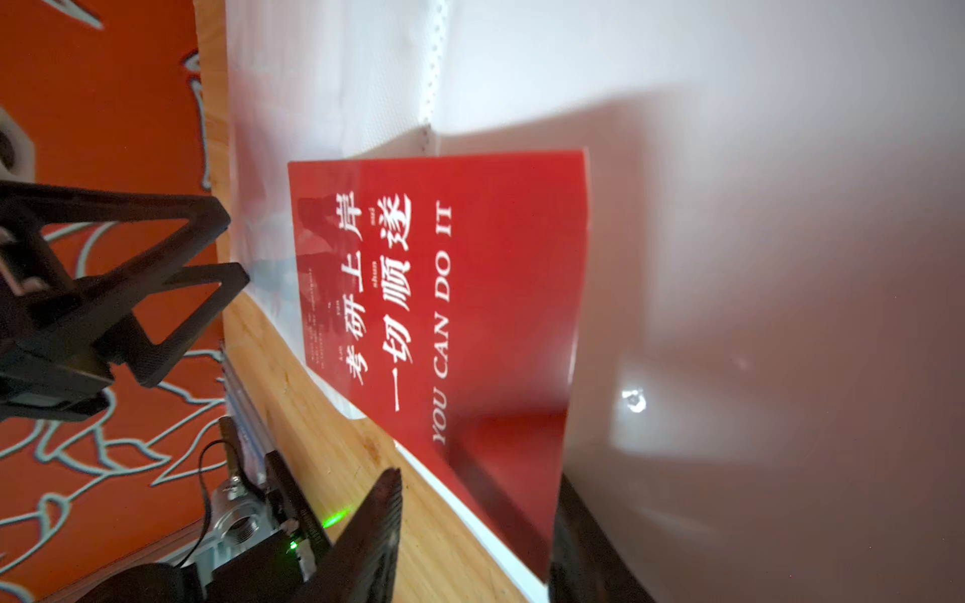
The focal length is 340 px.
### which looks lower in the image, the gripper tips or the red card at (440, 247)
the gripper tips

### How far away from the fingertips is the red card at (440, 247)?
0.063 m

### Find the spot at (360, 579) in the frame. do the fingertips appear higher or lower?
higher

